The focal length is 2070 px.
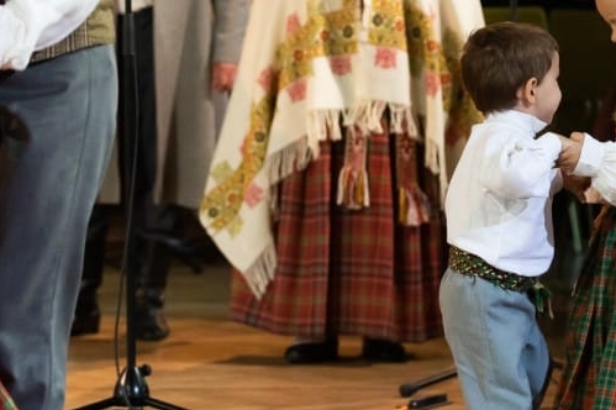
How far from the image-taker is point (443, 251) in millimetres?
5872

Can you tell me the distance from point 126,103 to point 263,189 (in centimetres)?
132

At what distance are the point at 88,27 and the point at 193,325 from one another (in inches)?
152

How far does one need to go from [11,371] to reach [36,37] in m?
0.48

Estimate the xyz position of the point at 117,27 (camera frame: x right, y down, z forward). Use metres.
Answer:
(-0.61, -0.57, 6.57)

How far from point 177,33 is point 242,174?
0.78 m

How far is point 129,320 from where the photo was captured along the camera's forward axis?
4.40 meters

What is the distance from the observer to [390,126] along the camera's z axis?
573 centimetres

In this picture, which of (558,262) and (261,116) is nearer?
(261,116)

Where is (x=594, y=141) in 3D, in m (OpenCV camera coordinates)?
(0.53, -0.12, 3.90)

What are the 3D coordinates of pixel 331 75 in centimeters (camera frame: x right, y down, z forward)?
(6, -36, 572)

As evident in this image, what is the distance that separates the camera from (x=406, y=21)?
5.74 metres

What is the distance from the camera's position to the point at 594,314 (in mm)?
4031

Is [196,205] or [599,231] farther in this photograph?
[196,205]

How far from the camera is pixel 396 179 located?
18.9ft

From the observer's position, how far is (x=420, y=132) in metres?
5.78

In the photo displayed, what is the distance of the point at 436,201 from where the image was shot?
577cm

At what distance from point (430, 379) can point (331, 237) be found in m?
0.73

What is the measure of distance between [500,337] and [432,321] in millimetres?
1975

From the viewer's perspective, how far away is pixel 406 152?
5.75 m

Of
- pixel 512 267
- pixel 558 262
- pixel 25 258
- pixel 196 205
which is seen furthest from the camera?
pixel 558 262

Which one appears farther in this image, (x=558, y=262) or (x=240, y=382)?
(x=558, y=262)

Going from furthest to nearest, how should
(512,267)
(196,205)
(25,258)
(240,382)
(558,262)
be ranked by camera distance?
1. (558,262)
2. (196,205)
3. (240,382)
4. (512,267)
5. (25,258)
